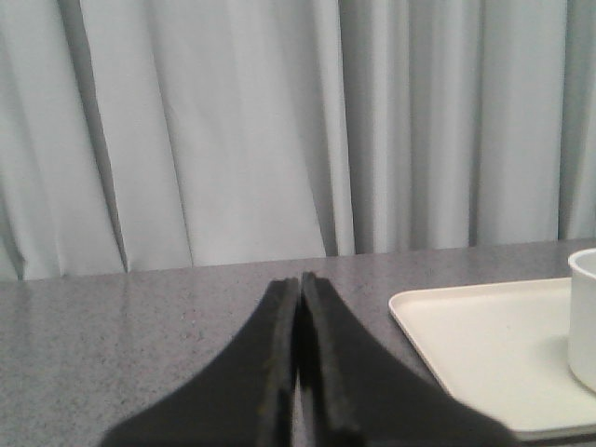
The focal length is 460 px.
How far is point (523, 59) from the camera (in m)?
0.648
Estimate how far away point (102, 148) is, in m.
0.600
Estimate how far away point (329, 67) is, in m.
0.616
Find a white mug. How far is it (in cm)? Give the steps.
Pixel: (582, 261)
Edge pixels: (582, 250), (582, 381)
Apparent size = 381 − 250 = 131 px
Physical size ≈ 9.3 cm
Distance from the camera = focal length × physical size ÷ apparent size = 460 × 9.3 ÷ 131 = 32.7 cm
